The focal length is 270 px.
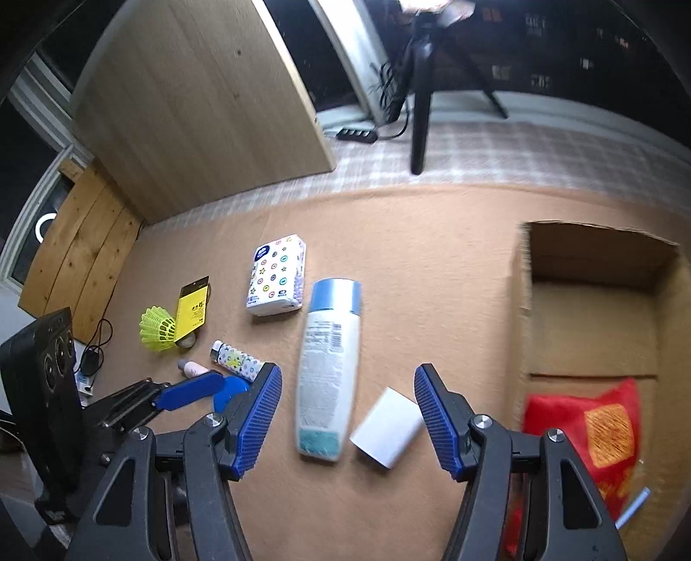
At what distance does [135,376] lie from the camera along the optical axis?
317 mm

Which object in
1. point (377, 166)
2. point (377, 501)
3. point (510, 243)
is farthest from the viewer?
point (377, 166)

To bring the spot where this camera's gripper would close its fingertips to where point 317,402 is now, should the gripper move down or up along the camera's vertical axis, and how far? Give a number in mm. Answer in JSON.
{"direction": "down", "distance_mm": 36}

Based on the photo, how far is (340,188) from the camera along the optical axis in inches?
11.77

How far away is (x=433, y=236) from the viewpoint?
0.22 metres

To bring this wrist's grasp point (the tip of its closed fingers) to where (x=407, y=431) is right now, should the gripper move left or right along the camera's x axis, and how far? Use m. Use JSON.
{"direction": "right", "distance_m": 0.037}

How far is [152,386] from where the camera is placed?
0.501ft

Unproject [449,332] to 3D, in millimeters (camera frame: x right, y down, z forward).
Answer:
(76, 25, 185)

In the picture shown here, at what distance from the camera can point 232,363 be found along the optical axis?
0.24 meters

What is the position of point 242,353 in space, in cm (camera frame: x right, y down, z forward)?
(-9.9, 5.3, 23.7)

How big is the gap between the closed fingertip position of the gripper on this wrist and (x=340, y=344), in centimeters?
5.9

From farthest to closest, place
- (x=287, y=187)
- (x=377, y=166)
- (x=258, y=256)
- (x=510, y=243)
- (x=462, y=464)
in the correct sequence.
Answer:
(x=287, y=187), (x=377, y=166), (x=258, y=256), (x=510, y=243), (x=462, y=464)

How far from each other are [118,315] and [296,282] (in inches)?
19.65

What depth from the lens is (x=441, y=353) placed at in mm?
182

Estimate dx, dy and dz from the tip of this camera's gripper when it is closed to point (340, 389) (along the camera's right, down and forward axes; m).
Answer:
(-0.005, 0.027, 0.048)

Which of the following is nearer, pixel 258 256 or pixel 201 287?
pixel 258 256

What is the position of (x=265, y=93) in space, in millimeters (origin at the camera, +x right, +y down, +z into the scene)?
(-95, -241, 235)

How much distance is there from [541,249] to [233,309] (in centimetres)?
29.5

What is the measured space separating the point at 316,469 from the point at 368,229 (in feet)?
0.72

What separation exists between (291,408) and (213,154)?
1.211 ft

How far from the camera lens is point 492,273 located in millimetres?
189

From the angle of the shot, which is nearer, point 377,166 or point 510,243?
point 510,243

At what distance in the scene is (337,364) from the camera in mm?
183

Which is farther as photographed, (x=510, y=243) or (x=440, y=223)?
(x=440, y=223)

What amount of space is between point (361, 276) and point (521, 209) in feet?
0.55

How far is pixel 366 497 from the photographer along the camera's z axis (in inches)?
6.10

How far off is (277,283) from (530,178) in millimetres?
280
